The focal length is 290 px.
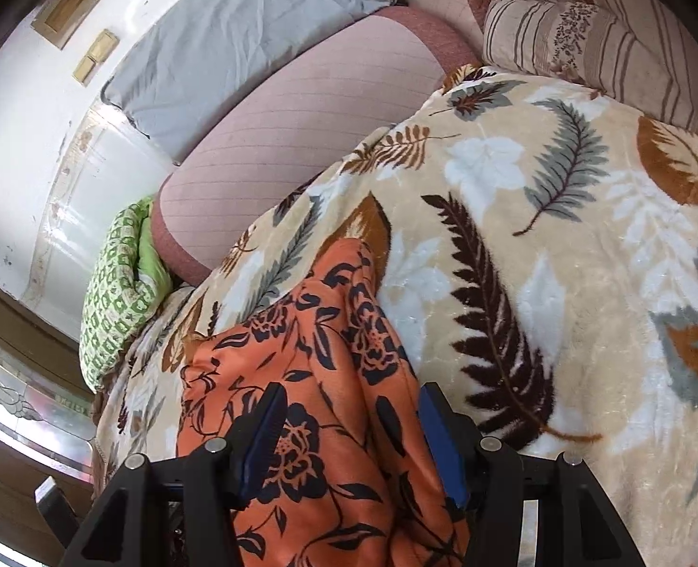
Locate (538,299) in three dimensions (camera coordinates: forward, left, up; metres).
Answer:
(0.136, -0.105, -0.007)

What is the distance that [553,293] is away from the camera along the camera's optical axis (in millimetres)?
129

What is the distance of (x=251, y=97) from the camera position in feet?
1.581

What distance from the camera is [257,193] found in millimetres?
510

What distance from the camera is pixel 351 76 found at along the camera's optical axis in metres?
0.425

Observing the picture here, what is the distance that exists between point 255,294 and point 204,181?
0.300 meters

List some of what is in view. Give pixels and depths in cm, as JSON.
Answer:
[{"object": "garment", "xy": [325, 355], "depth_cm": 16.2}]

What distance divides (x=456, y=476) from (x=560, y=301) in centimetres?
11.0

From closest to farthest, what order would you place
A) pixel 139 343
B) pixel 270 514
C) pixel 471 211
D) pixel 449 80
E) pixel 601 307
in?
pixel 601 307, pixel 270 514, pixel 471 211, pixel 449 80, pixel 139 343

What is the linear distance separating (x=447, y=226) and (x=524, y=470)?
0.690 ft

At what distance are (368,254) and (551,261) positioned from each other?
0.137m

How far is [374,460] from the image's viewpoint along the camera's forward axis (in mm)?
122

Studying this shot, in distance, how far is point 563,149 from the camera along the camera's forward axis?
19.8 centimetres

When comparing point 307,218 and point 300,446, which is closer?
point 300,446

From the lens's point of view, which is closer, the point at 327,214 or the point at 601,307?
the point at 601,307

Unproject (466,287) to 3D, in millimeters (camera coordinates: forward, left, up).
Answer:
(198, -84, -2)

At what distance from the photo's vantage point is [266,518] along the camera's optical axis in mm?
124

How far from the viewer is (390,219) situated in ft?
0.957
